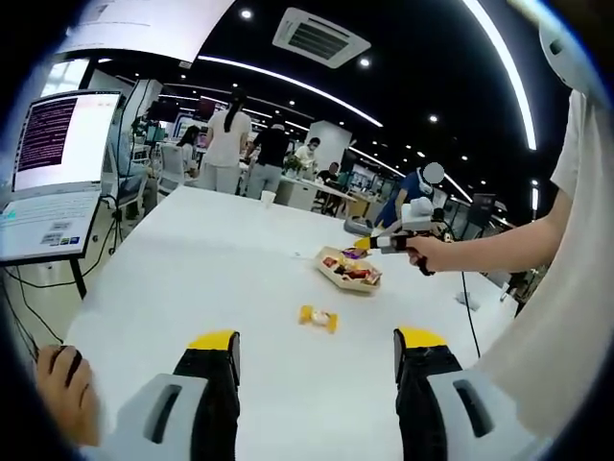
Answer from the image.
(1) is the spot at pixel x=440, y=267 more distant from the lens than the spot at pixel x=161, y=340
Return a boolean.
Solution: true
(2) depth from camera for the spot at pixel x=314, y=83
Answer in m.
Solution: 3.035 metres
(3) What is the true 3D distance from the spot at pixel x=156, y=295 to the spot at pixel x=314, y=83? Answer in m.
Solution: 4.102 metres
(4) What depth does the camera see the spot at pixel x=413, y=319 at? Answer in m.
Solution: 0.457 metres
(5) How much farther from the viewer is the spot at pixel x=262, y=291 than the spot at pixel x=156, y=295? Answer in m.
Solution: 0.134 metres
(6) How far away does the spot at pixel x=331, y=201 sit from the point where this was shot? Answer in m.
Solution: 4.253 metres
